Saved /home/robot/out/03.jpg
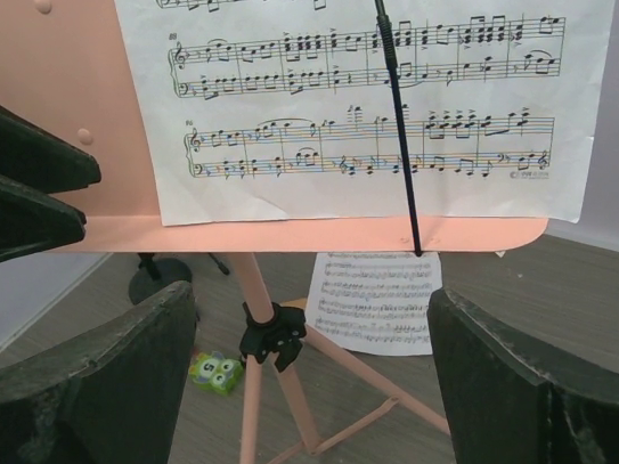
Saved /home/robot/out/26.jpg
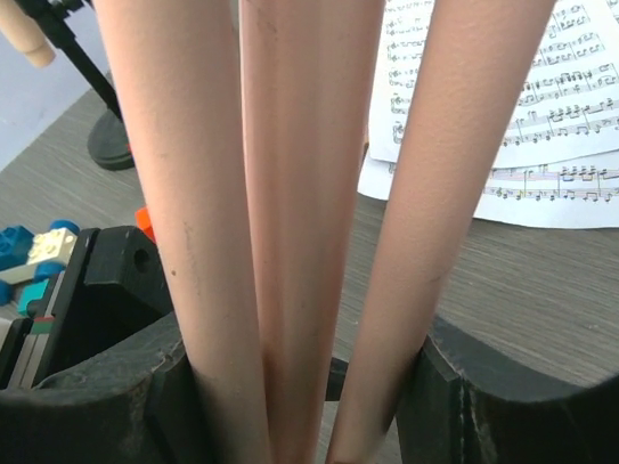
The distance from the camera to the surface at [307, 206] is 3.3 inches.
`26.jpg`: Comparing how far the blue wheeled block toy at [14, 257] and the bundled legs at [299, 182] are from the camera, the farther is the blue wheeled block toy.
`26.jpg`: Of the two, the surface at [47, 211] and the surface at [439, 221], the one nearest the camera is the surface at [439, 221].
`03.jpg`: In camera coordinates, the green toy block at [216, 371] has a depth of 28.0 inches.
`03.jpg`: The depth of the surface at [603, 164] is 28.2 inches.
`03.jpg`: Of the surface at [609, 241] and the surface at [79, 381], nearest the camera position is the surface at [79, 381].
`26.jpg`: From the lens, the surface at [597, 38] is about 15.6 inches away.
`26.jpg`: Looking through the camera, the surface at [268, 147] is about 3.0 inches away.
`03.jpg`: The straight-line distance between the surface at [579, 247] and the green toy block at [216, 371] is 23.6 inches.
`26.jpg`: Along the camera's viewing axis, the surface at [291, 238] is 3.5 inches out.
